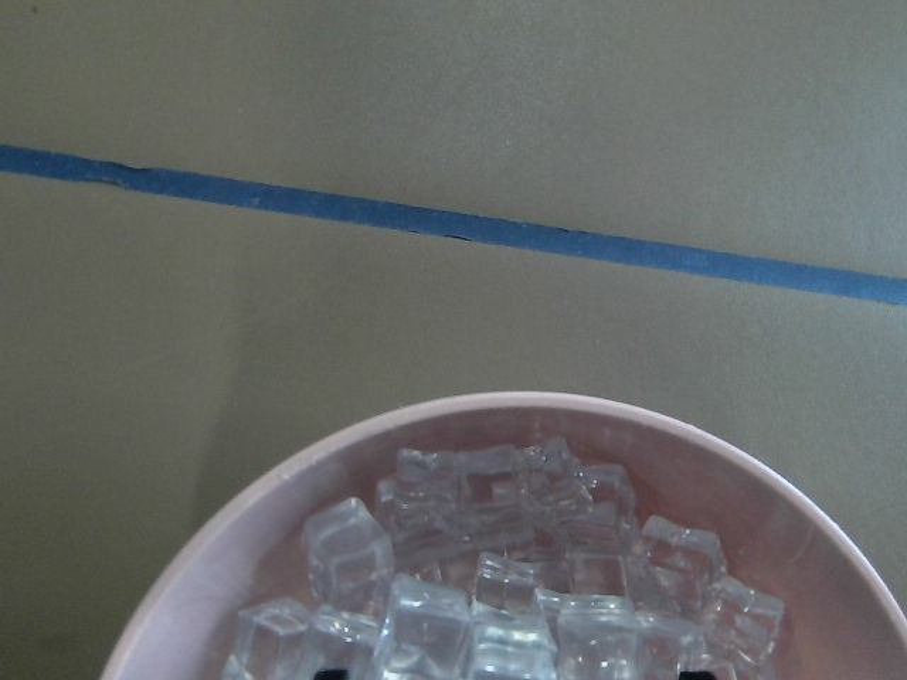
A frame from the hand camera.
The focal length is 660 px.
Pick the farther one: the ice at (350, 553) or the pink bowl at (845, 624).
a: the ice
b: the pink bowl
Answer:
a: the ice
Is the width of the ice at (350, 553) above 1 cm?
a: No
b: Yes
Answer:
b: Yes
